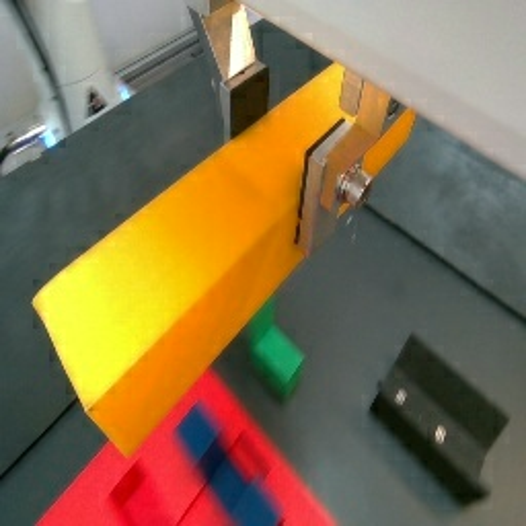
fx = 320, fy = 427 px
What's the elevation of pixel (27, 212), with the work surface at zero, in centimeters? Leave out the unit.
14.0
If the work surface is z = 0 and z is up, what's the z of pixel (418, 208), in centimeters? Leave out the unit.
3.2
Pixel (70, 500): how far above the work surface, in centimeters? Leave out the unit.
5.5
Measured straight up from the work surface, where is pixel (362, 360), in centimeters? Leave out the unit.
0.0
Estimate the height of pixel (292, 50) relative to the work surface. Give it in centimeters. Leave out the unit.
13.2
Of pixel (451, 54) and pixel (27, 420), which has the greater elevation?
pixel (451, 54)
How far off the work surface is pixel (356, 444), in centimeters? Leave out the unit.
0.0
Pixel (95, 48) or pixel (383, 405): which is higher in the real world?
pixel (95, 48)
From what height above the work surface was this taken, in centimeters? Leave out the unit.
39.1
